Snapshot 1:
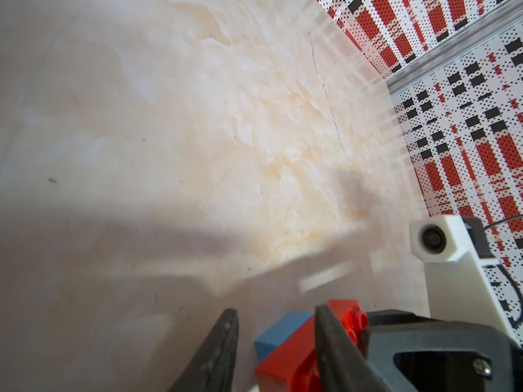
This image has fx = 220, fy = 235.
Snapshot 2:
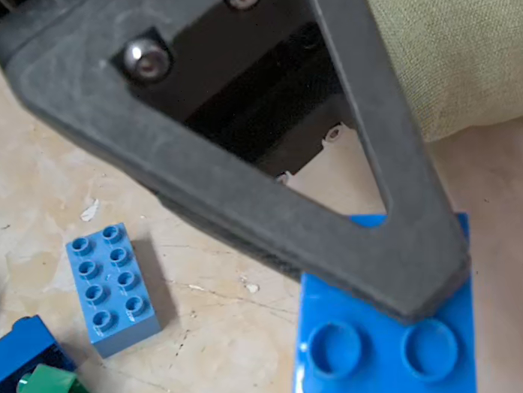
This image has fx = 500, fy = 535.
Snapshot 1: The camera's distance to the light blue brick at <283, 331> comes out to 12.0 cm.
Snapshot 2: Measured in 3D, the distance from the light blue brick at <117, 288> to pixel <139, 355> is 3.7 cm.
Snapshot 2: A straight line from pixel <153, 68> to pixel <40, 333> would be 21.2 cm long.
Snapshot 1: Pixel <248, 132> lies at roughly 15.9 cm from the camera.
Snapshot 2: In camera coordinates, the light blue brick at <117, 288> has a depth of 30.8 cm.
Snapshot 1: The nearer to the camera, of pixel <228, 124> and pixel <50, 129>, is pixel <50, 129>.
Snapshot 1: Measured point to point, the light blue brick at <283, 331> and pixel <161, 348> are 6.0 cm apart.
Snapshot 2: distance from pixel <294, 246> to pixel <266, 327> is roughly 22.2 cm
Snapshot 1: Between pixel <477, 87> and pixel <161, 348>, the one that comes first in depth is pixel <161, 348>.
